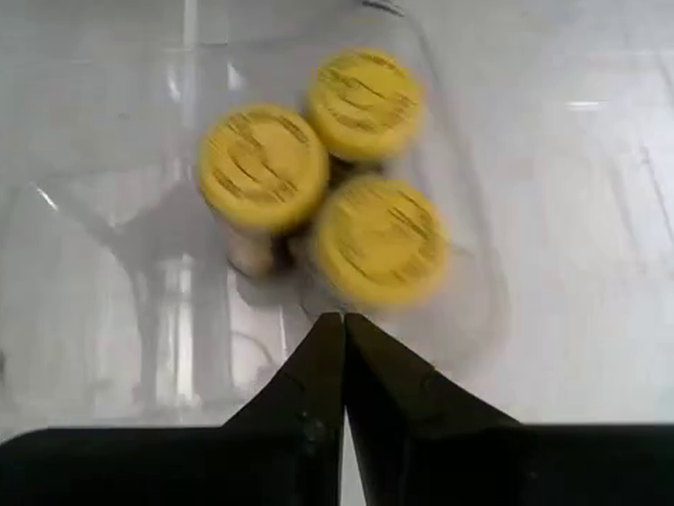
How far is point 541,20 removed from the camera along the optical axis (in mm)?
355

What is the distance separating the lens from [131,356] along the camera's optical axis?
245 millimetres

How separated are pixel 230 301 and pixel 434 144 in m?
0.169

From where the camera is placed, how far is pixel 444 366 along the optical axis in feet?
0.877

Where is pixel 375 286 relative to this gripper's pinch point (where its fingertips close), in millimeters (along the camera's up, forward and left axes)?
(7, 56, -12)

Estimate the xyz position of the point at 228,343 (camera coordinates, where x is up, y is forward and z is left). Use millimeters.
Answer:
(-51, 253, 62)

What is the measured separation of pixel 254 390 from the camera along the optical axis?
0.248 meters

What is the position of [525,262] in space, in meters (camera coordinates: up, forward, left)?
(-0.006, 0.294, -0.117)

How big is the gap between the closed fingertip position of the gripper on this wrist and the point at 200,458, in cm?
7.6

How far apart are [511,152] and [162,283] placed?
0.242 metres

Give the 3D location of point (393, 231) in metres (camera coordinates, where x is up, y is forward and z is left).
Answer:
(0.008, 0.172, -0.021)

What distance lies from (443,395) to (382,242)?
10.5cm

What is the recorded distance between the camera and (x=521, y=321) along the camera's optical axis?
282 mm

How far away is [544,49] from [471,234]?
0.162 metres

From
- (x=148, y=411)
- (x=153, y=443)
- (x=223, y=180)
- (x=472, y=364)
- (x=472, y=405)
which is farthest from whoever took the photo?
(x=472, y=364)

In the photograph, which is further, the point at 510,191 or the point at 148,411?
the point at 510,191

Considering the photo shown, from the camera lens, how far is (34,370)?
0.775 ft

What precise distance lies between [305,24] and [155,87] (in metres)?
0.116

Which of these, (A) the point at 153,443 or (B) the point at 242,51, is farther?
(B) the point at 242,51

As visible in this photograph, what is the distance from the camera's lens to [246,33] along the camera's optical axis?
1.043ft

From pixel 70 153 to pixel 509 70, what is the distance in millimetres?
305

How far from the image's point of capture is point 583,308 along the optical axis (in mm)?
289

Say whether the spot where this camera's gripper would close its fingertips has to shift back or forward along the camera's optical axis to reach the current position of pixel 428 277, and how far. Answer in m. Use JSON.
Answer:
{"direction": "forward", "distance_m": 0.059}

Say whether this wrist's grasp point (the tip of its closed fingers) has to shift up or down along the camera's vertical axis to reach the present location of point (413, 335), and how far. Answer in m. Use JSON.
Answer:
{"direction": "down", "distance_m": 0.029}

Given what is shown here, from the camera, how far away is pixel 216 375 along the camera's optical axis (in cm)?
24.8

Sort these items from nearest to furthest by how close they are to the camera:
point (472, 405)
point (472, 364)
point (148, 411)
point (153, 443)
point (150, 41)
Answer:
point (153, 443) → point (472, 405) → point (148, 411) → point (472, 364) → point (150, 41)

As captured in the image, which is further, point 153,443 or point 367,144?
point 367,144
